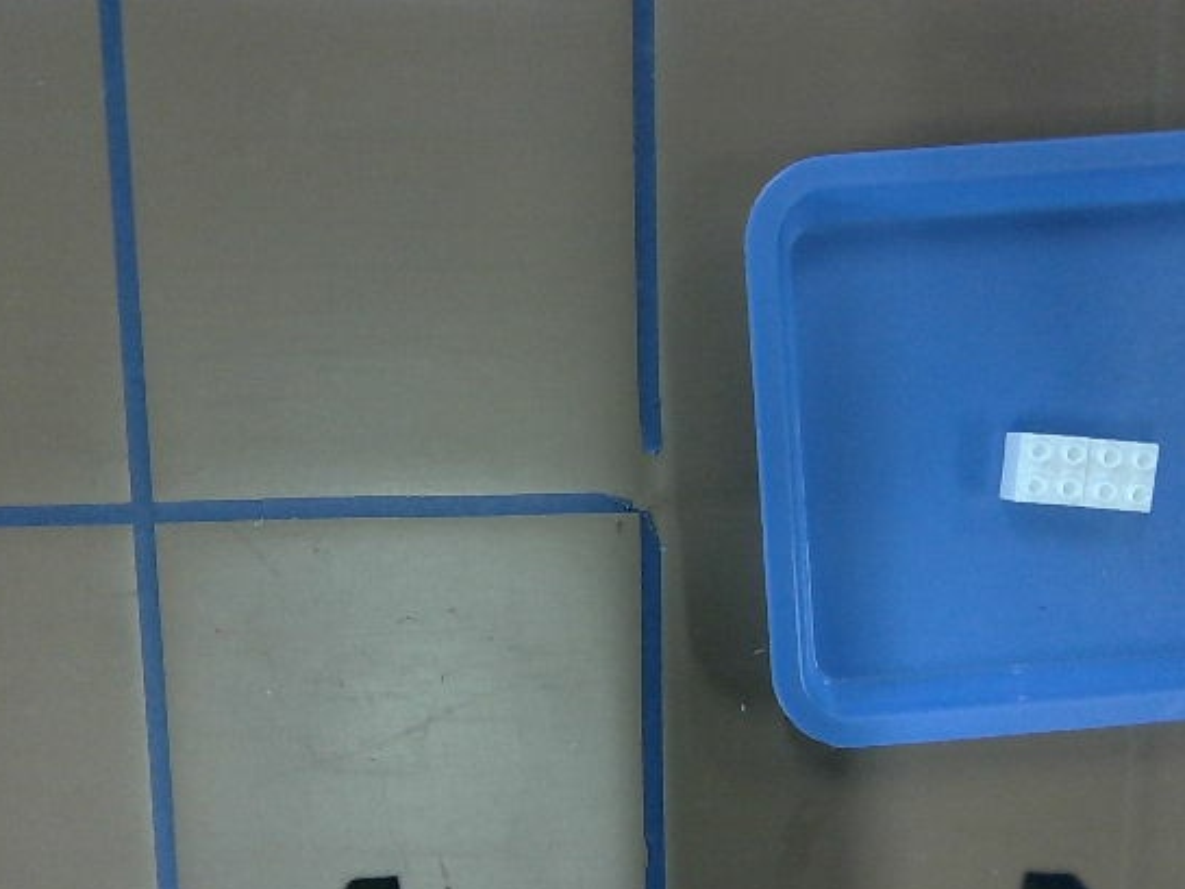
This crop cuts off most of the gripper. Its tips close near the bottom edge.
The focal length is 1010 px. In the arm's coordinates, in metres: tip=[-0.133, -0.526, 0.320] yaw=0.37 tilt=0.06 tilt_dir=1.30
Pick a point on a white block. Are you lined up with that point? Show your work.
White block: pixel (1051, 470)
Where the gripper would land: (647, 596)
Error right in the image ≈ 0.186 m
Error up in the image ≈ 0.057 m
Image right, in the arm's axes = (cos(yaw), sin(yaw)) = (cos(0.37), sin(0.37)) = (0.932, 0.362)
Image up, in the arm's axes = (-sin(yaw), cos(yaw)) = (-0.362, 0.932)
Move = error right × image right + error up × image up = 0.186 × (0.932, 0.362) + 0.057 × (-0.362, 0.932) = (0.153, 0.120) m
Target = tip + move = (-0.133, -0.526) + (0.153, 0.120) = (0.020, -0.406) m
Distance to move = √(0.153² + 0.120²) = 0.194 m
Lined up (within 0.02 m)? 0.194 ≥ 0.02, so no
